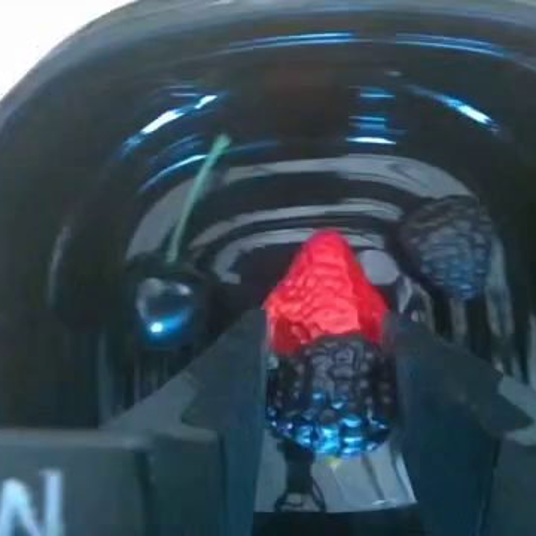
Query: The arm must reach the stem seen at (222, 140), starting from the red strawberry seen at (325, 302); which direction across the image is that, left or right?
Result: left
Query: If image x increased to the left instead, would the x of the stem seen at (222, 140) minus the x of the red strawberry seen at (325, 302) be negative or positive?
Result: positive
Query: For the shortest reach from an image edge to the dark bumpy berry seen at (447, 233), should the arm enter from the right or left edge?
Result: right
